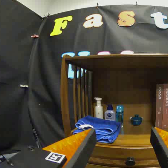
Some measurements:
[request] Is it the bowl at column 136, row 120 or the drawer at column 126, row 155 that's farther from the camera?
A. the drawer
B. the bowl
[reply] B
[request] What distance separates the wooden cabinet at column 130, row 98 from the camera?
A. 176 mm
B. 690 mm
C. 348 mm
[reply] B
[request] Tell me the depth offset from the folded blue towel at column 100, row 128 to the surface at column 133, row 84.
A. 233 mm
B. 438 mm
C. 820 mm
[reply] A
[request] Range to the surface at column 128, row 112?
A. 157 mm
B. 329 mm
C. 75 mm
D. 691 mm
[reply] D
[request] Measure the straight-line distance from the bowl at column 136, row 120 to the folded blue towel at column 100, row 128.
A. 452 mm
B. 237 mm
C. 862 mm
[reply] B
